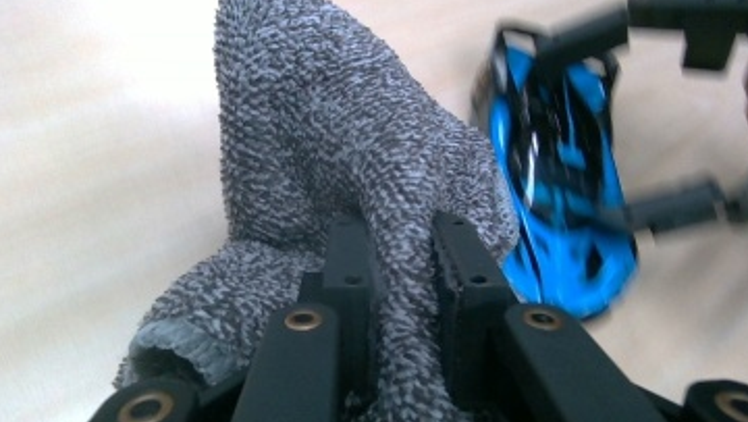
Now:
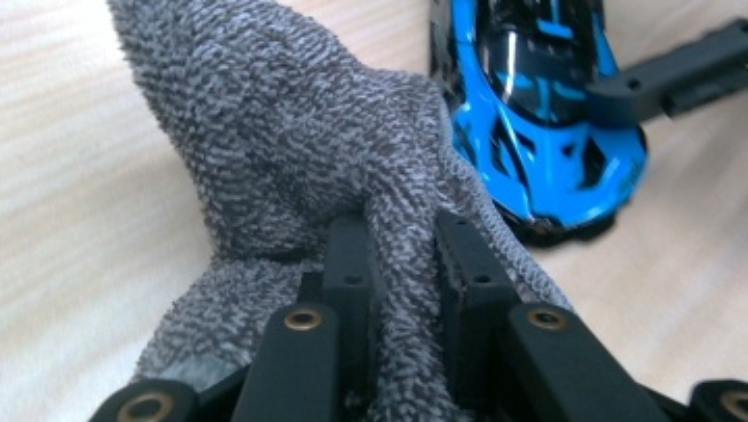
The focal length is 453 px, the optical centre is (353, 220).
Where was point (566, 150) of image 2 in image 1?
[572, 250]
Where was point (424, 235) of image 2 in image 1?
moved
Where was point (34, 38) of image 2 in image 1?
[158, 119]
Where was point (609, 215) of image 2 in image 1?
[605, 307]
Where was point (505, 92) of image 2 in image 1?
[526, 196]
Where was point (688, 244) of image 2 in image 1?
[671, 335]
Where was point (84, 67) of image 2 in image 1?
[195, 146]
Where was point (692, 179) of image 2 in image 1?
[680, 278]
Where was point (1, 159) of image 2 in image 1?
[133, 218]
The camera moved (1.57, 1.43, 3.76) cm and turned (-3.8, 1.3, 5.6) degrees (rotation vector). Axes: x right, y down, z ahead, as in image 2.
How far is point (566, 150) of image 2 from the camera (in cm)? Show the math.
Same point in image 1: (572, 250)
Lens distortion: small
Without the rotation = (572, 250) rotated by (3.8, -1.3, -5.6) degrees = (560, 199)
Disparity in y = 199 − 150 = 49 px
Pixels from centre = 199 − 220 = -21 px
Depth = (focal length × move down − pixels from centre × move ahead) ÷ disparity = (453 × 1.43 − (-21) × 3.76) ÷ 49 = (647.79 − (-78.96)) ÷ 49 = 726.75 ÷ 49 = 14.8 cm
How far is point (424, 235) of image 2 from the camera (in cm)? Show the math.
Same point in image 1: it moved, so can't triangulate
Depth by eye ≈ 8.6 cm
